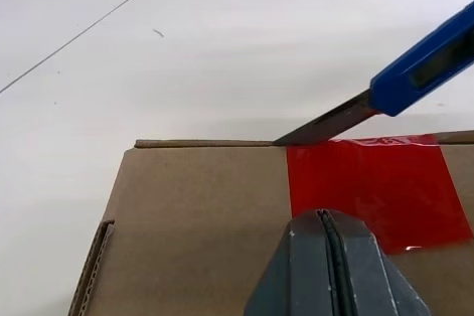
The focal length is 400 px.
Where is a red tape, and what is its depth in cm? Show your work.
Pixel: (376, 187)
Endpoints: (291, 201), (454, 191)
Size in pixels = √((454 − 291)² + (201 − 191)²) = 163 px
True size ≈ 4.9 cm
Distance = focal length × true size / size in pixels = 400 × 4.9 / 163 = 12.0 cm
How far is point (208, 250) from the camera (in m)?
0.101
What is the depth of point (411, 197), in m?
0.115
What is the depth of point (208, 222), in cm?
10.6
